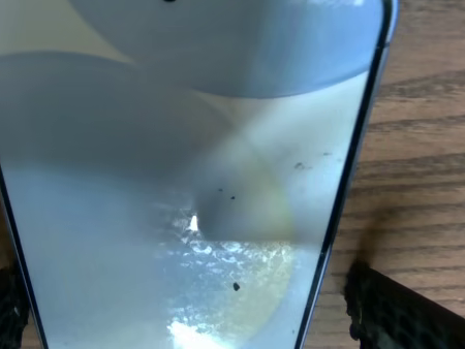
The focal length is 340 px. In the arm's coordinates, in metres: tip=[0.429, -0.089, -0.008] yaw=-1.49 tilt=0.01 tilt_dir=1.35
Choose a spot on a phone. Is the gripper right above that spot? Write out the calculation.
Phone: pixel (174, 91)
Spot straight below the gripper: (188, 282)
Offset right in the picture ≈ -0.002 m
Offset up in the picture ≈ 0.057 m
Picture right, in the arm's axes = (cos(yaw), sin(yaw)) = (cos(-1.49), sin(-1.49)) = (0.081, -0.997)
Picture up, in the arm's axes = (-sin(yaw), cos(yaw)) = (0.997, 0.081)
Move = offset right × picture right + offset up × picture up = -0.002 × (0.081, -0.997) + 0.057 × (0.997, 0.081) = (0.057, 0.007) m
Target = tip + move = (0.429, -0.089) + (0.057, 0.007) = (0.486, -0.082) m
Distance to move = √(0.057² + 0.007²) = 0.057 m
Lined up (within 0.02 m)? 0.057 ≥ 0.02, so no
